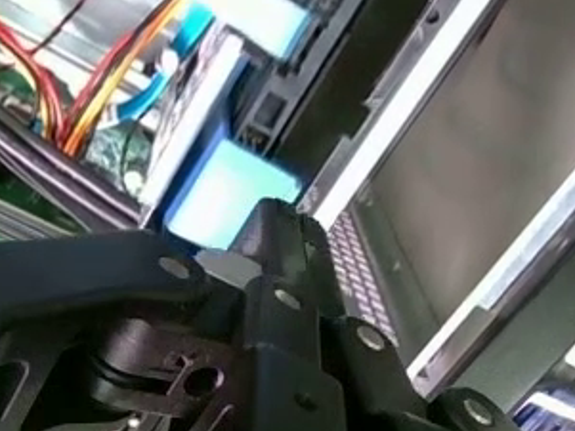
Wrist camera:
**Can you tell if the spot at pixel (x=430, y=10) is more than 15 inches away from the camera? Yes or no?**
No

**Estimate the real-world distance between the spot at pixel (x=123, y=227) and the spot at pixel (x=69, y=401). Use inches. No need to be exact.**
Around 6 inches.

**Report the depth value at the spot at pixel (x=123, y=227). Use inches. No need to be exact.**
Roughly 10 inches from the viewpoint.

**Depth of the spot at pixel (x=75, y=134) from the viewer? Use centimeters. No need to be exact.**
Roughly 25 centimeters.

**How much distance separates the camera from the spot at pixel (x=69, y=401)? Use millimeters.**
Somewhere near 104 millimeters.

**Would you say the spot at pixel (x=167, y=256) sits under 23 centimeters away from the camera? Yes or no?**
Yes

